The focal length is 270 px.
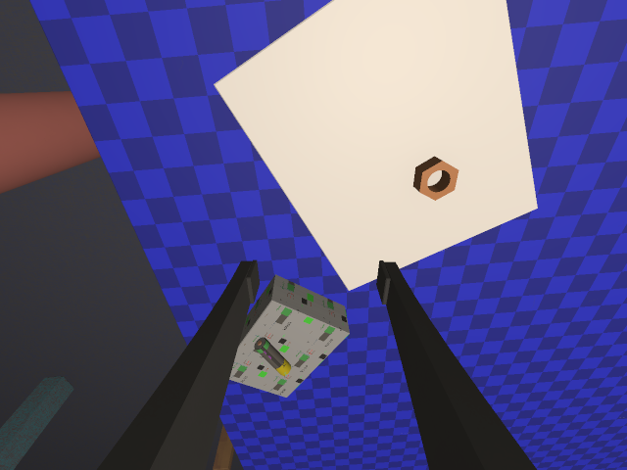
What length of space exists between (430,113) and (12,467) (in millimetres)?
2550

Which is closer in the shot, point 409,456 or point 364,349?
point 364,349

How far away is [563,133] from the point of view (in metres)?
0.23

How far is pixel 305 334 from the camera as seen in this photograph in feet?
0.92

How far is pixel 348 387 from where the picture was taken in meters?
0.40

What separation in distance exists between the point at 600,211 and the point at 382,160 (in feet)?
0.80

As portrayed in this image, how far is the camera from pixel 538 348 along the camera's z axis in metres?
0.37

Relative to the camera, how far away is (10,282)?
55.73 inches

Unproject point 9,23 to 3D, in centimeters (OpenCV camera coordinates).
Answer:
(-101.2, -70.3, 89.7)

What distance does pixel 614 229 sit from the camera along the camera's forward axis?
0.907 feet

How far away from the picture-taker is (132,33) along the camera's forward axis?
0.18 m

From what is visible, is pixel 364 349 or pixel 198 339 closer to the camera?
pixel 198 339

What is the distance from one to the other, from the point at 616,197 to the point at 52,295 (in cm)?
212.6

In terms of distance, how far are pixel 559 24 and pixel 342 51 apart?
163mm

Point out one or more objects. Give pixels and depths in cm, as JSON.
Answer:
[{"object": "box", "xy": [386, 119], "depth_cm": 18.4}, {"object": "battery", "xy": [272, 356], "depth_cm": 27.5}, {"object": "nut", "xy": [441, 184], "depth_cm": 20.2}]

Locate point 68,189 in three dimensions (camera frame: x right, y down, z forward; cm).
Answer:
(-107.4, -19.9, 118.0)

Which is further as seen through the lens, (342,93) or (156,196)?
(156,196)

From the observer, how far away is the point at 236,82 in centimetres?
17.0
